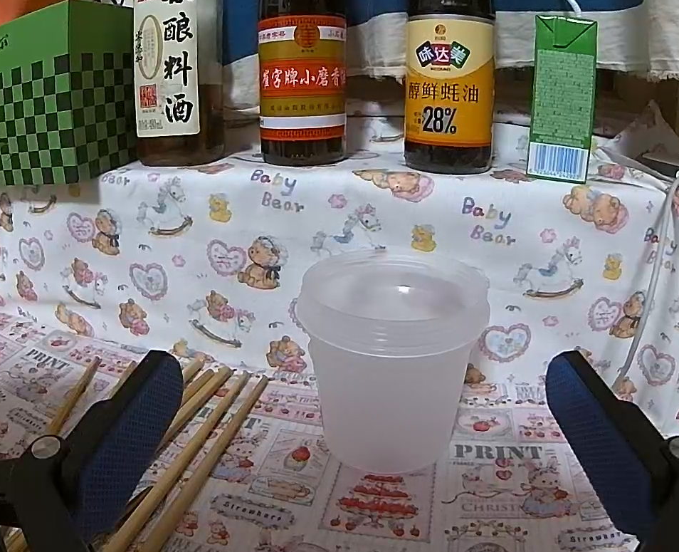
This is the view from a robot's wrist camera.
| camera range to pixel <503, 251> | 25.6 cm. |
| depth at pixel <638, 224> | 23.5 cm. |
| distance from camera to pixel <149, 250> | 30.2 cm. |
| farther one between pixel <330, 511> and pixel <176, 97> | Pixel <176, 97>. |
